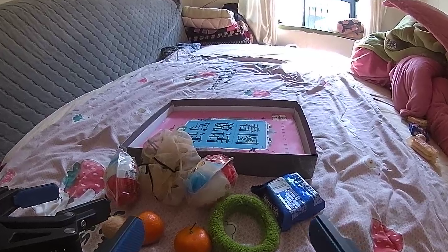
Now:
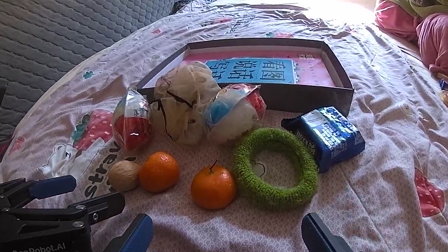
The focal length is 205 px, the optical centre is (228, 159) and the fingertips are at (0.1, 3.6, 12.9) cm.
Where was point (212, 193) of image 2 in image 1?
[191, 249]
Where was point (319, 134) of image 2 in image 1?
[282, 199]
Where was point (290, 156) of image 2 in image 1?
[258, 218]
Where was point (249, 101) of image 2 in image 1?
[223, 173]
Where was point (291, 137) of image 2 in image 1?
[258, 202]
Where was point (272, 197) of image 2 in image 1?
out of view
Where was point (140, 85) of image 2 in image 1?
[128, 143]
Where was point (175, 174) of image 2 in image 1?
[160, 231]
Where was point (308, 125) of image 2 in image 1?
[273, 192]
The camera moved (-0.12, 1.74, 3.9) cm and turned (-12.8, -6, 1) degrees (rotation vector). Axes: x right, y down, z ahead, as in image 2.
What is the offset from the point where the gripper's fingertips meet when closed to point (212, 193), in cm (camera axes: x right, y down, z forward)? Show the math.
Match in image 1: (191, 249)
Lens distortion: small
With the camera's turn undone = (191, 249) rotated by (12.8, 6, -1) degrees = (216, 198)
Shift in y = 198 - 193 = 5 px, too small to triangulate
Depth by eye: about 15.8 cm
Right of the camera = (x - centre x) * depth / focal length = (212 - 228) * 15.8 / 205 = -1.2 cm
Down from the camera = (y - centre y) * depth / focal length = (193 - 159) * 15.8 / 205 = 2.6 cm
Offset = (right, down, depth) - fingertips = (-1.2, 2.6, 15.8) - (0.1, 3.6, 12.9) = (-1.3, -1.0, 2.9) cm
Between the fingers? no
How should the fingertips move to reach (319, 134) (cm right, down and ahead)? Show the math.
Match in image 1: (282, 199)
Lens distortion: too large to triangulate
Depth by eye: about 17.0 cm
Right of the camera: about 8.2 cm
Down from the camera: about -2.3 cm
Offset = (right, down, depth) - fingertips = (8.2, -2.3, 17.0) - (0.1, 3.6, 12.9) = (8.1, -5.9, 4.1) cm
Between the fingers? no
